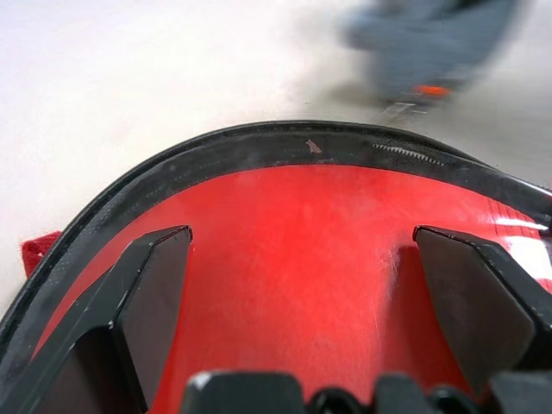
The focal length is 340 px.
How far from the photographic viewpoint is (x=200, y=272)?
109 mm

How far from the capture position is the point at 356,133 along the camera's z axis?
0.135 m

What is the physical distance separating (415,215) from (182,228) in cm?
7.7

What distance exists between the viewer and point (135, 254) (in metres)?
0.074

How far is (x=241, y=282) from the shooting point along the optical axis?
0.345 feet

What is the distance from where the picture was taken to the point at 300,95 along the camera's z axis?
18.2 centimetres

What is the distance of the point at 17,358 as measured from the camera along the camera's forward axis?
0.095m

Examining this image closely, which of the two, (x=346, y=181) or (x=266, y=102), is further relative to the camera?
(x=266, y=102)

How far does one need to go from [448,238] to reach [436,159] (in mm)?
41

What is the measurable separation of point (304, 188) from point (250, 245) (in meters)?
0.030

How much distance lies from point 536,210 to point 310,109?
107 mm

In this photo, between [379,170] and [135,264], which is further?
[379,170]

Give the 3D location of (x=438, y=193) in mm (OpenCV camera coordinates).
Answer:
(56, -5, 117)

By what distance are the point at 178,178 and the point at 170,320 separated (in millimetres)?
61

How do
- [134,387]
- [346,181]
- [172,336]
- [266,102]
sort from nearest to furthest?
[134,387]
[172,336]
[346,181]
[266,102]

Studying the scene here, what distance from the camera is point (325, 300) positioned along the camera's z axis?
101 millimetres

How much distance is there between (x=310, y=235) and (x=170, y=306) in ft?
0.163

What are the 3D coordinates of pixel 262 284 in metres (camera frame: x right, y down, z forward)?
(-0.004, 0.024, 0.105)

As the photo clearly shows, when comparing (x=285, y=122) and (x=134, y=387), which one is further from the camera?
(x=285, y=122)

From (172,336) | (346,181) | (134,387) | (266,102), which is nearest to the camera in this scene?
(134,387)

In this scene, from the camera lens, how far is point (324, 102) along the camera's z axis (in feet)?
0.579

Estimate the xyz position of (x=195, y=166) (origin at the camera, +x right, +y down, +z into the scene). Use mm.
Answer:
(-32, -16, 134)

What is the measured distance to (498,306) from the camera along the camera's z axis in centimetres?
6.7
